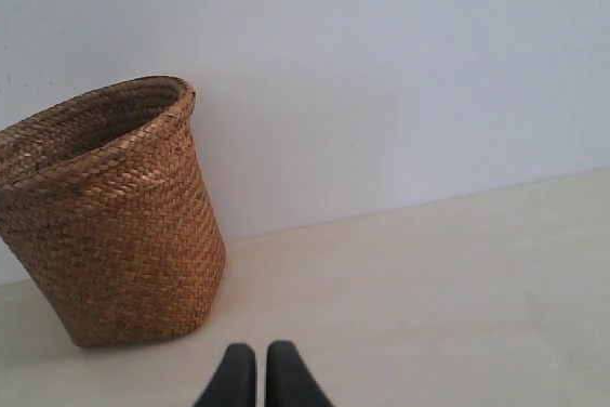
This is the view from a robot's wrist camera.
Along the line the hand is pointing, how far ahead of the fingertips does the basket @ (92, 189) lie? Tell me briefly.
Roughly 36 centimetres.
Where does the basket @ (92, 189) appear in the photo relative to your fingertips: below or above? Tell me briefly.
In the photo, the basket @ (92, 189) is above the fingertips.
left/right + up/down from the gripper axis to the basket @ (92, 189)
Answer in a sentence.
You'd move 15 centimetres left and 5 centimetres down.
